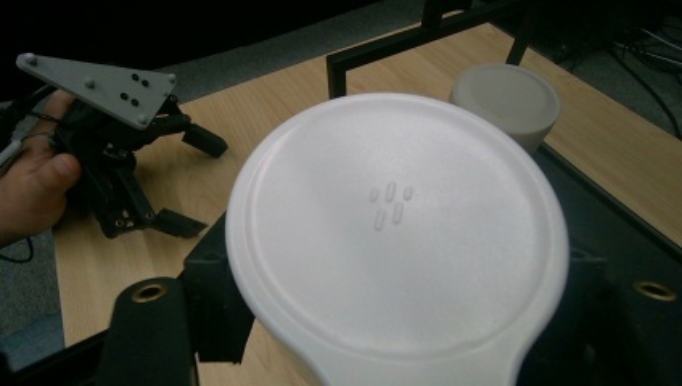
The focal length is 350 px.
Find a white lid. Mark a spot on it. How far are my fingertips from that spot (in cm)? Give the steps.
Where the fingertips would meet: pixel (368, 213), depth ≈ 11.2 cm
White lid: pixel (501, 90), depth ≈ 18.9 cm
Ahead = object depth − fingertip depth = 18.9 − 11.2 = 7.7 cm
Right of the fingertips ≈ 7.8 cm
Down from the fingertips ≈ -6.2 cm
Distance = √(ahead² + right² + down²) = √(7.7² + 7.8² + (-6.2)²) = 12.6 cm
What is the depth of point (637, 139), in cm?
37.9
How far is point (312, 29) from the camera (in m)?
1.529
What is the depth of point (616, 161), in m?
0.360
